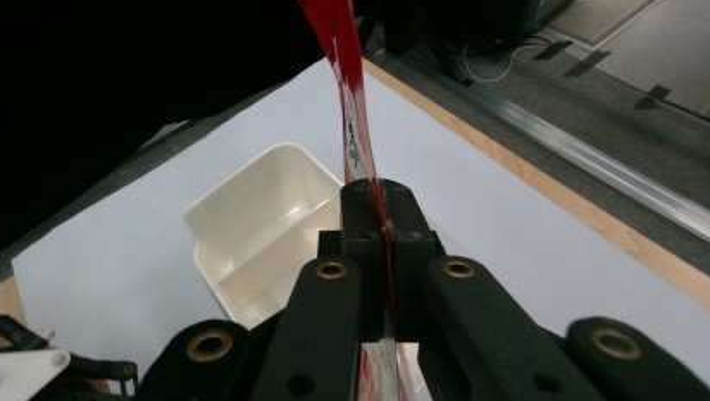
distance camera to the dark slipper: No dark slipper visible.
